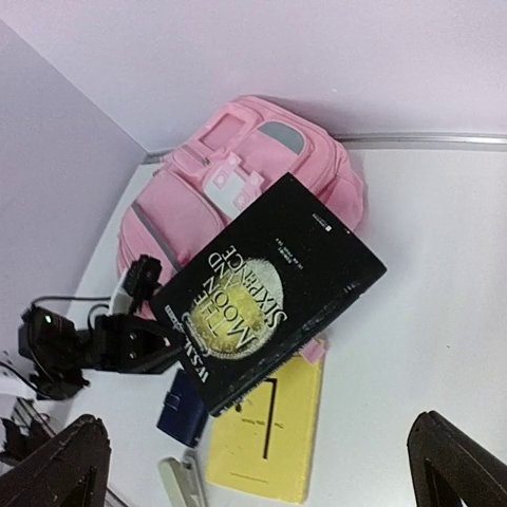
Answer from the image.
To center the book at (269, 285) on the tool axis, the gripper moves 0.6 centimeters right and 9.3 centimeters down.
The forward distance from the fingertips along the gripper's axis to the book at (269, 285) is 23.5 centimeters.
